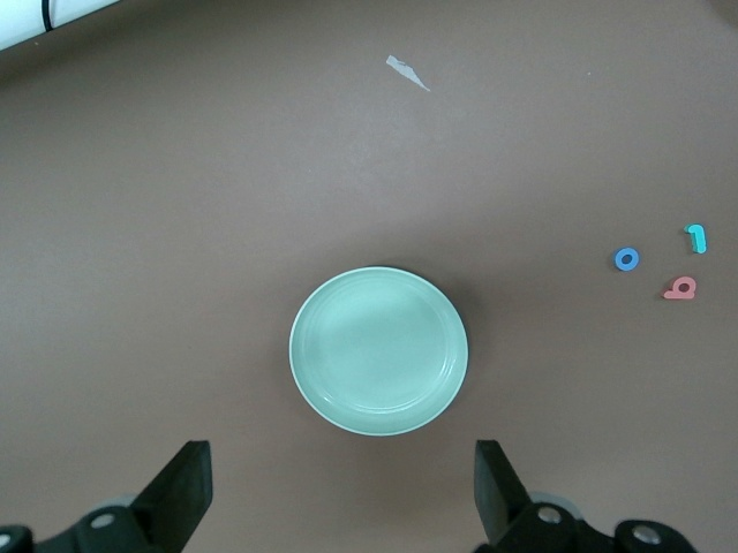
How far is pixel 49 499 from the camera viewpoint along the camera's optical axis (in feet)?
1.890

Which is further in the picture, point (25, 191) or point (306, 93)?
point (25, 191)

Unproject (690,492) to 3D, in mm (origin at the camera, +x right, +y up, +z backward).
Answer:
(382, -254, -534)

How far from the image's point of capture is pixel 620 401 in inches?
20.30

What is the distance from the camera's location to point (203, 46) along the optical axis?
1.510ft

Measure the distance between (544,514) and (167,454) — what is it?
1.851 ft

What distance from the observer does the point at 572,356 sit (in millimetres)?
508

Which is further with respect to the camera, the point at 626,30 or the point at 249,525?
the point at 249,525

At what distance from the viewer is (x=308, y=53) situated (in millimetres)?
457

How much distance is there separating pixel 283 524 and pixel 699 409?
52.3 cm

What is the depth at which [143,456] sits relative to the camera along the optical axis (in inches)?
21.96

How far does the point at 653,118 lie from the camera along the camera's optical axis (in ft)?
1.491

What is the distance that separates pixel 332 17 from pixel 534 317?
383 mm

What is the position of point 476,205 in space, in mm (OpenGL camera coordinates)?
(112, 82, -480)

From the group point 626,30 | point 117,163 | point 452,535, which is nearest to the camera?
point 626,30

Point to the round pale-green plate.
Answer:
(379, 350)

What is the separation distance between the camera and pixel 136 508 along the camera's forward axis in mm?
114

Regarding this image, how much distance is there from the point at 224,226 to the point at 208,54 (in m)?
0.178
